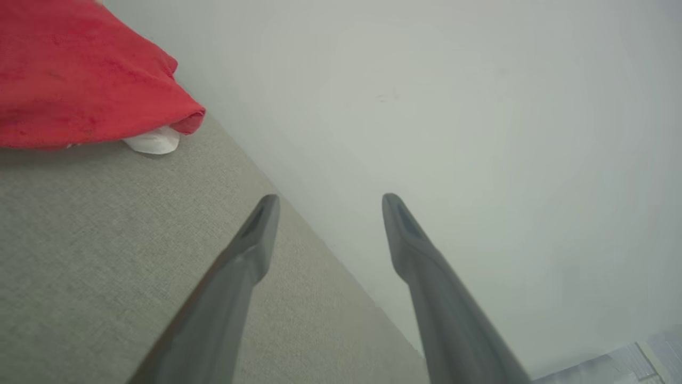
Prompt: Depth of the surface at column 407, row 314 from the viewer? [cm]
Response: 82.6 cm from the camera.

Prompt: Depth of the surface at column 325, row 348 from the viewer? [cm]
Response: 32.2 cm from the camera.

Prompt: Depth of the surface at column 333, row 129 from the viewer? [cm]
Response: 59.4 cm from the camera.

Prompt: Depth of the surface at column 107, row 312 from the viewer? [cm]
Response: 16.2 cm from the camera.

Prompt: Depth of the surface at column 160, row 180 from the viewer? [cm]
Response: 25.0 cm from the camera.

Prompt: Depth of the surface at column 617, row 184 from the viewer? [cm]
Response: 64.8 cm from the camera.

